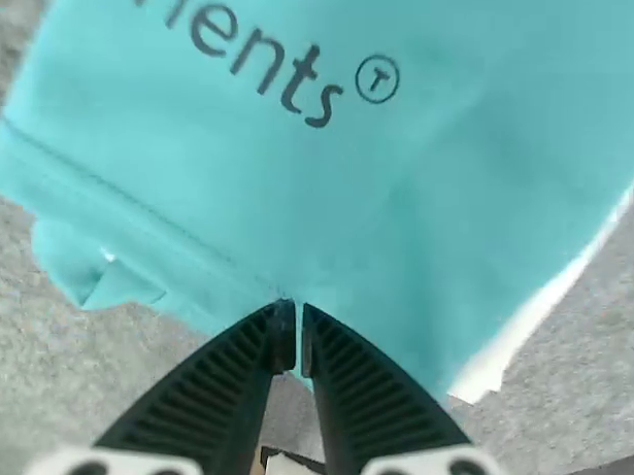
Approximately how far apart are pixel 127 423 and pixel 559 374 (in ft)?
0.78

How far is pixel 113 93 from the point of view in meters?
0.15

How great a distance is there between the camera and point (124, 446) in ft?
0.26

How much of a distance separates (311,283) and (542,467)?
0.22m

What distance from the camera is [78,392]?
0.867 ft

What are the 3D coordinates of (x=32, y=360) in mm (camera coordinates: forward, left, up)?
(257, 154, -67)

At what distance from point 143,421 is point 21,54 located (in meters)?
0.18

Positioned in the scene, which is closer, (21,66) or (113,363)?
(21,66)

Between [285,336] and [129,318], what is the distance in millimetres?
154

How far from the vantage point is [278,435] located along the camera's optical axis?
0.27 m

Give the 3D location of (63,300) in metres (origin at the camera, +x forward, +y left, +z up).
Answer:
(0.241, 0.129, -0.032)

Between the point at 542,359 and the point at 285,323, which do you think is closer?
the point at 285,323

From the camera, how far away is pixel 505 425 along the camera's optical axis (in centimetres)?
26.4

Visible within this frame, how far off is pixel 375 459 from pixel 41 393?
25.4 centimetres

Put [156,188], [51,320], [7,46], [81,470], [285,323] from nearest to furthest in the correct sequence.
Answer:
[81,470], [285,323], [156,188], [7,46], [51,320]

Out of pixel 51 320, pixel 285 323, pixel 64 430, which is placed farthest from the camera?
pixel 64 430

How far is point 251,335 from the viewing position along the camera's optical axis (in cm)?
11.7

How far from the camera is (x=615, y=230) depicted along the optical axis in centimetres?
21.6

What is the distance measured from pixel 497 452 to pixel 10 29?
32.3 centimetres

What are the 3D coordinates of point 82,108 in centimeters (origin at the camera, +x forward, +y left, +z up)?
(14.9, 7.3, 4.1)

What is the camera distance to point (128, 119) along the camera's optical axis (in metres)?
0.15

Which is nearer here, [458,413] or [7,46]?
[7,46]

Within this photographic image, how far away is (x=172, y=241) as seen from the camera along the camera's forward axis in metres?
0.16
